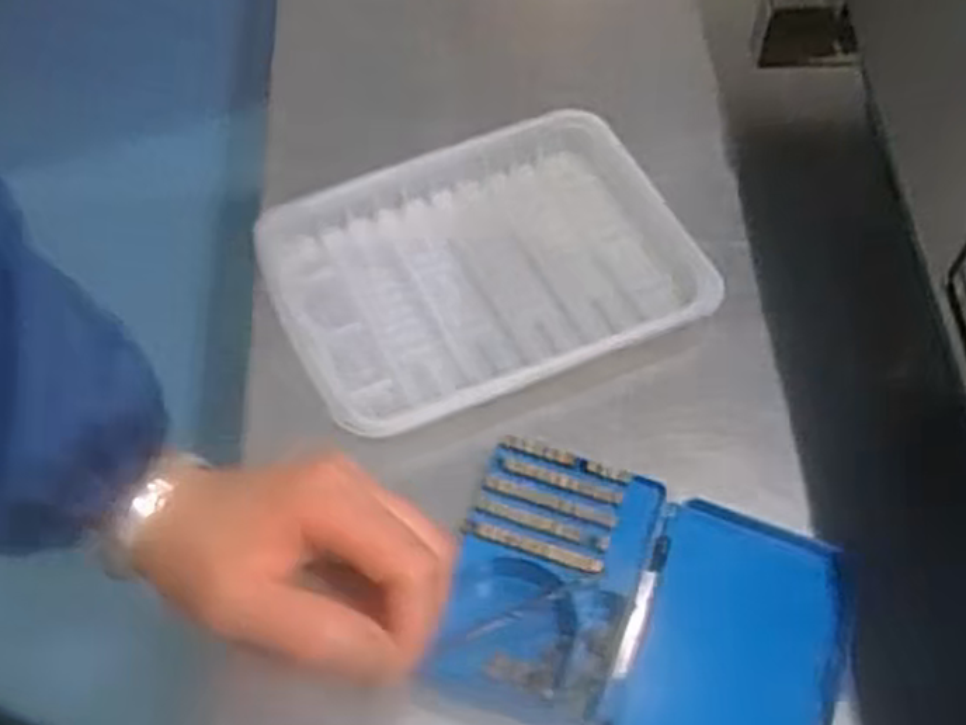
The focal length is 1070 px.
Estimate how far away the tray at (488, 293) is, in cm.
48.9
